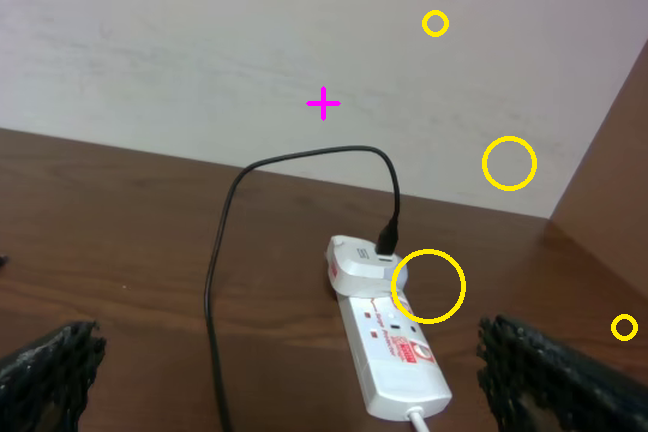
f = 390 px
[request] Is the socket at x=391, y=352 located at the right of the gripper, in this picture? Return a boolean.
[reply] True
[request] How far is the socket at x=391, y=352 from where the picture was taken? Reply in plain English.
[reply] The socket at x=391, y=352 has a depth from the camera of 30.7 centimetres.
